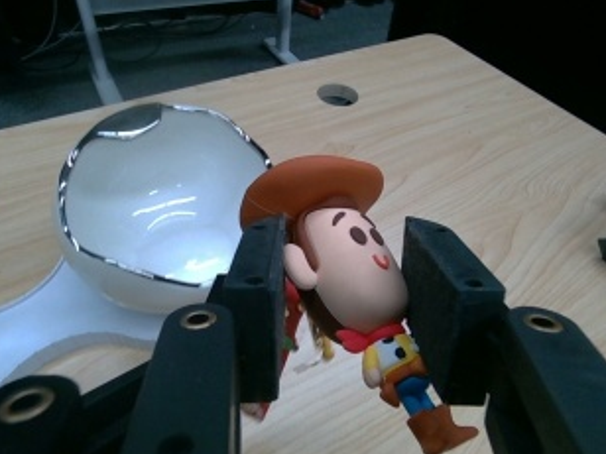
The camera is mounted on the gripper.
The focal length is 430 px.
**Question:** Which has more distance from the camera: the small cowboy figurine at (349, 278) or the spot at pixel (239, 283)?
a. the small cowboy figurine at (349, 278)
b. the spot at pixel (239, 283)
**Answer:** a

